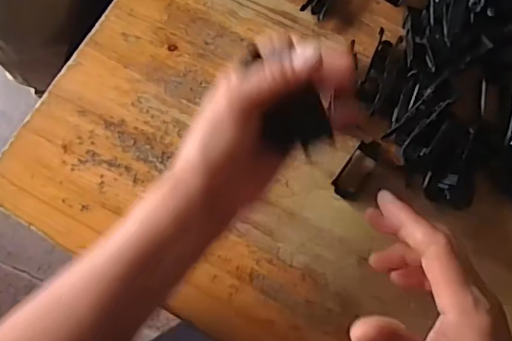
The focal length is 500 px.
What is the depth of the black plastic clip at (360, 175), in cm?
37.7
